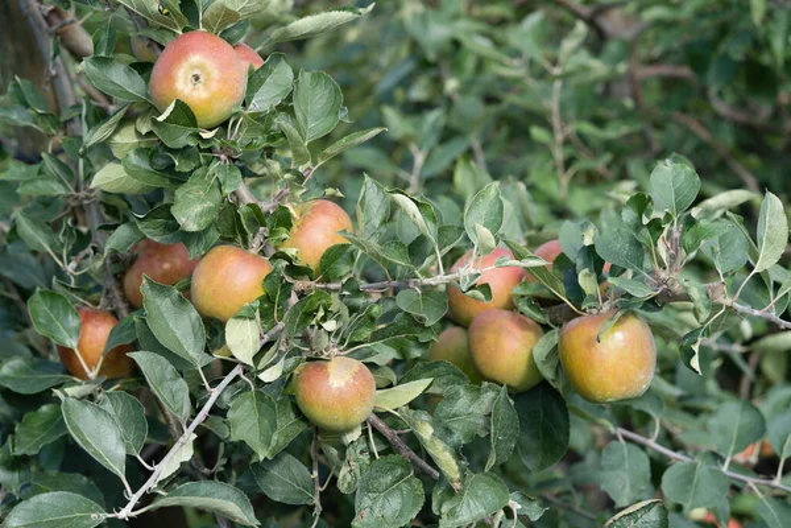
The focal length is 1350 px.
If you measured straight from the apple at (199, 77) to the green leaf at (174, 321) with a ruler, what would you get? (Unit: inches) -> 7.1
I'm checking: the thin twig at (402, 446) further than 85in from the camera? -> no
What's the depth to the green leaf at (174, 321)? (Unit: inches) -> 39.5
